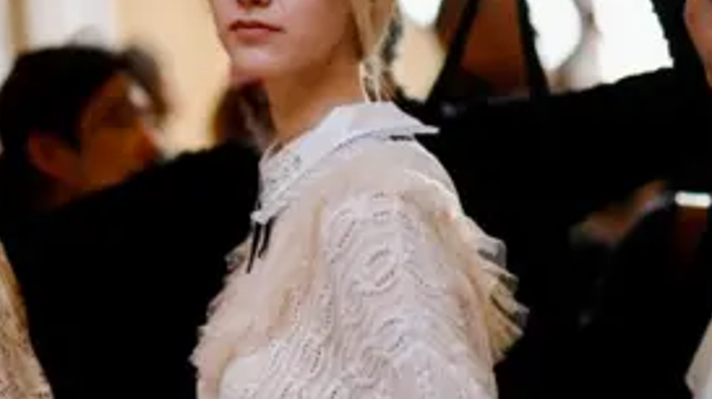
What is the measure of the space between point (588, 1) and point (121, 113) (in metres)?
0.82

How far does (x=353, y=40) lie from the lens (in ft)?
7.69

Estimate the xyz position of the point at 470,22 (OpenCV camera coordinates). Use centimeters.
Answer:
(15, -23, 310)

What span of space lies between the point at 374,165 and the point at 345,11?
165 millimetres

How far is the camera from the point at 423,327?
2121 mm

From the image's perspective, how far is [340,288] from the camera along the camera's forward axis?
7.13ft

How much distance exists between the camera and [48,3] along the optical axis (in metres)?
4.89

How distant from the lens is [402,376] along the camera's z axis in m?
2.11

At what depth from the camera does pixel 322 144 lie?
2.31m

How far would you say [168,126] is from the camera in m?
4.38

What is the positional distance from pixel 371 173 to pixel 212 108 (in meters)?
2.14

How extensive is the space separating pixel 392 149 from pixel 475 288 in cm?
15

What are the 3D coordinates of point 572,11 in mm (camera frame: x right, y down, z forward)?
(288, -250, 3251)

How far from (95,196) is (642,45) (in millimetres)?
725

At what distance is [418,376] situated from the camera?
2107 mm

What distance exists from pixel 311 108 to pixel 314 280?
0.20 metres

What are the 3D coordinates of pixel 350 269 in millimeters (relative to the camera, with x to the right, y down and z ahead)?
(-5, 63, 2163)

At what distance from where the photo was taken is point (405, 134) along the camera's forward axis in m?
2.34

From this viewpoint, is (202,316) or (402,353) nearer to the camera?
(402,353)
